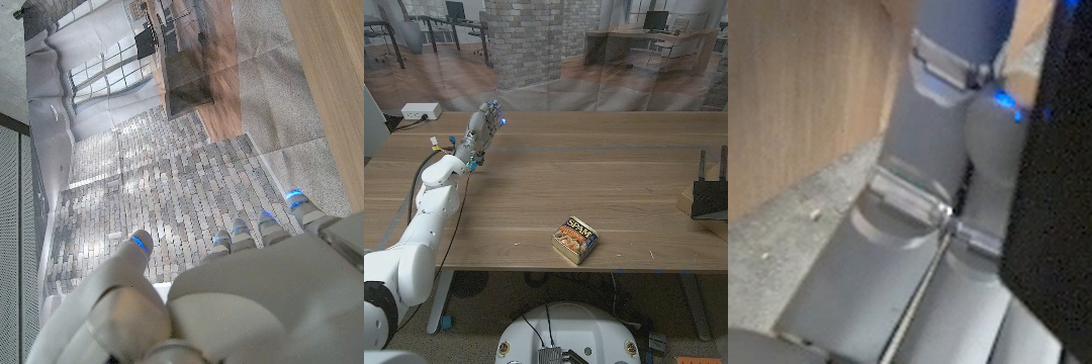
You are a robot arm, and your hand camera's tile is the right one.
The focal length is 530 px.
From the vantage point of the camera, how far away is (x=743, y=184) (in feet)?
1.06

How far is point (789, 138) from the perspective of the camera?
0.33m

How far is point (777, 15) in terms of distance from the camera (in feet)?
0.91

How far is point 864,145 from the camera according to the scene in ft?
1.29

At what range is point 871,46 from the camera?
0.34 m

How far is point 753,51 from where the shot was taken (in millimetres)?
279

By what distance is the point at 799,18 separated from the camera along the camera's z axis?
0.29m
